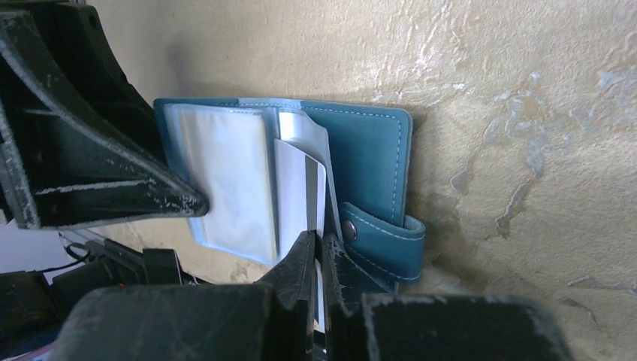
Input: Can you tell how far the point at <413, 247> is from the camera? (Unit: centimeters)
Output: 12.5 cm or so.
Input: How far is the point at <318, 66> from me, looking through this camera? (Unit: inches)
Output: Roughly 5.7 in.
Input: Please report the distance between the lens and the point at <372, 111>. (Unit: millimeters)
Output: I'd estimate 127 mm.
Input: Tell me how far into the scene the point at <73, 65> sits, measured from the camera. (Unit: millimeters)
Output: Estimated at 176 mm.
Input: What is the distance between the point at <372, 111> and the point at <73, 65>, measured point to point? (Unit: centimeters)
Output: 16.7 cm
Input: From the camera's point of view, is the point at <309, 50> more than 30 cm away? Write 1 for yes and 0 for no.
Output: 0
